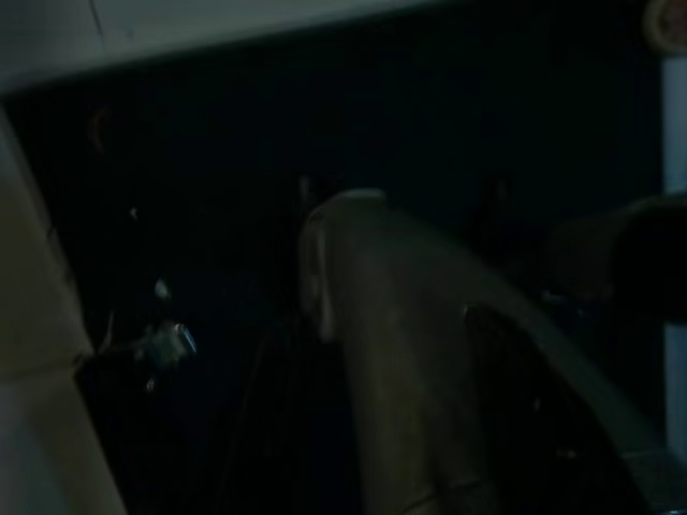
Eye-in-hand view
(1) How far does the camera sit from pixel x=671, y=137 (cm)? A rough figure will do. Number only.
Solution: 69
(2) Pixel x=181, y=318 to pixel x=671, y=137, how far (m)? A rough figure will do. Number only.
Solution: 0.80
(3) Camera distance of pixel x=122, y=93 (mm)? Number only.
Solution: 566
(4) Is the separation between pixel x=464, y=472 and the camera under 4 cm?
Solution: no
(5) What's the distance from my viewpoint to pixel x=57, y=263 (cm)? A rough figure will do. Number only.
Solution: 61
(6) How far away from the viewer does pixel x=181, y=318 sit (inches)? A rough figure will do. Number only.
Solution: 25
